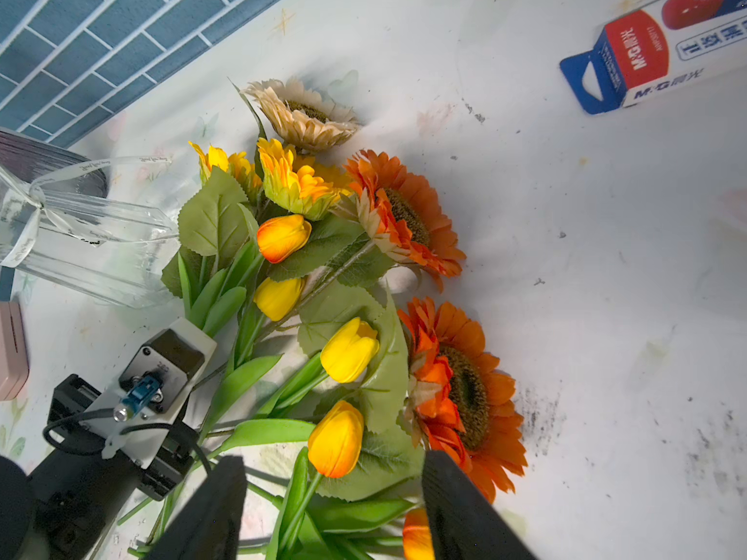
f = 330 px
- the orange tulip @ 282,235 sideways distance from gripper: left 34 mm
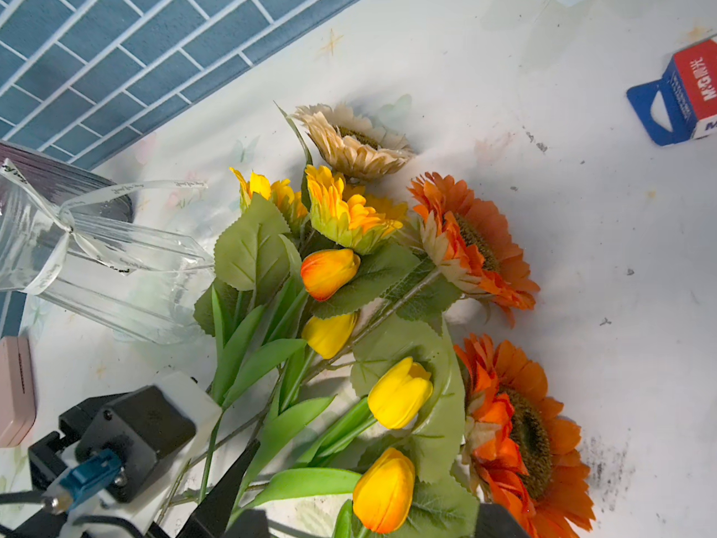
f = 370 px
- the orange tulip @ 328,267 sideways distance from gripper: left 26 mm
